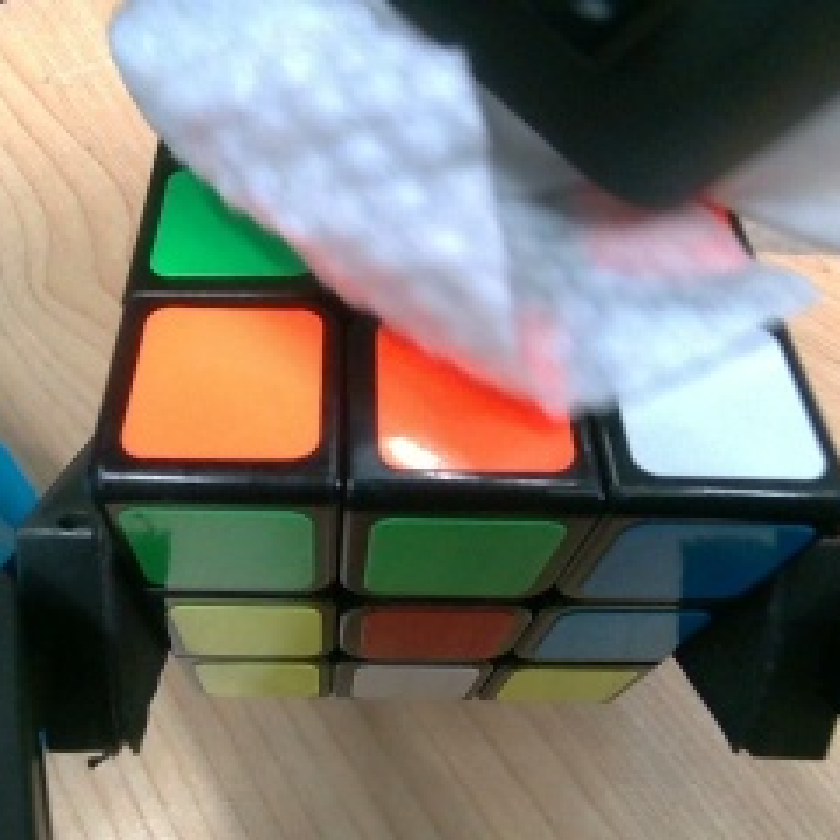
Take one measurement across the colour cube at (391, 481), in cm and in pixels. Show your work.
True size: about 5.0 cm
Opposite edges: (106, 398), (754, 587)
Apparent size = sqrt((754 - 106)^2 + (587 - 398)^2) = 675 px
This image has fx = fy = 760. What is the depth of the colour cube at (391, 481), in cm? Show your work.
Distance from the camera = focal length * true size / apparent size = 760 * 5.0 / 675 = 5.6 cm
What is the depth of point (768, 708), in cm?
6.1
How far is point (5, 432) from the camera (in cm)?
19.3
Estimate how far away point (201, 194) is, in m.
0.06
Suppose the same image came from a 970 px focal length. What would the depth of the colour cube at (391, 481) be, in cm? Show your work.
Distance from the camera = focal length * true size / apparent size = 970 * 5.0 / 675 = 7.2 cm
